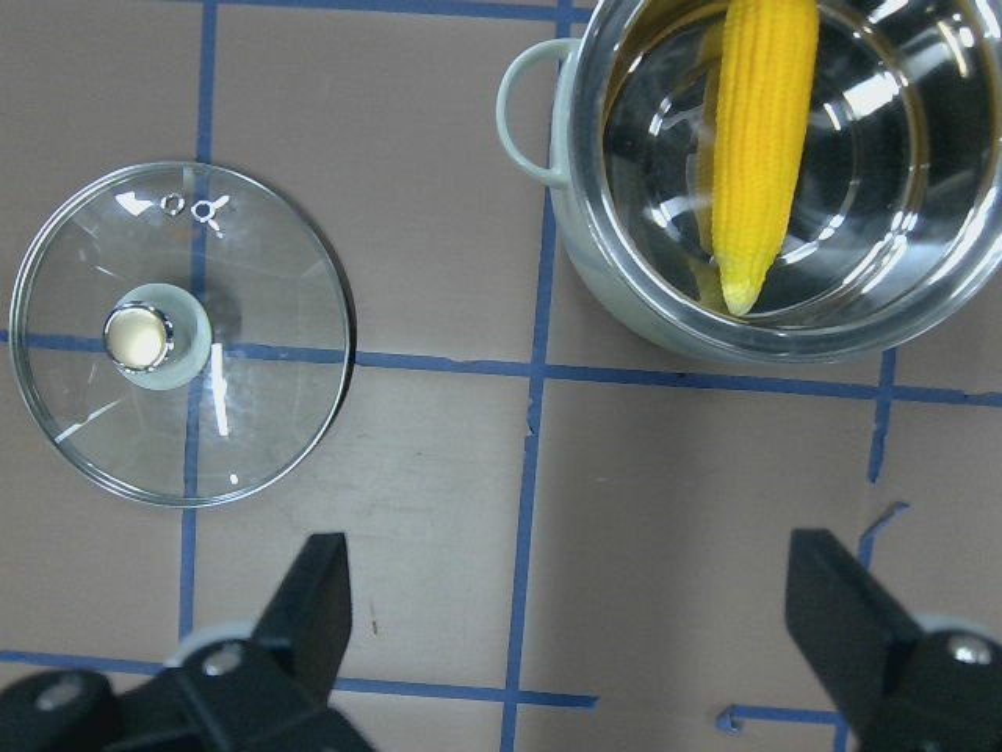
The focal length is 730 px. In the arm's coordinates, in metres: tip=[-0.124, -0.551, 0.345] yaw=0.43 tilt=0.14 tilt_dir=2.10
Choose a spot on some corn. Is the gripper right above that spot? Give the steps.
Corn: pixel (771, 35)
Going straight down, the gripper lands at: (550, 395)
Offset right in the picture ≈ 0.121 m
Offset up in the picture ≈ 0.203 m
Picture right, in the arm's axes = (cos(yaw), sin(yaw)) = (cos(0.43), sin(0.43)) = (0.909, 0.417)
Picture up, in the arm's axes = (-sin(yaw), cos(yaw)) = (-0.417, 0.909)
Move = offset right × picture right + offset up × picture up = 0.121 × (0.909, 0.417) + 0.203 × (-0.417, 0.909) = (0.025, 0.235) m
Target = tip + move = (-0.124, -0.551) + (0.025, 0.235) = (-0.099, -0.316) m
Distance to move = √(0.025² + 0.235²) = 0.236 m
Lined up (within 0.02 m)? 0.236 ≥ 0.02, so no
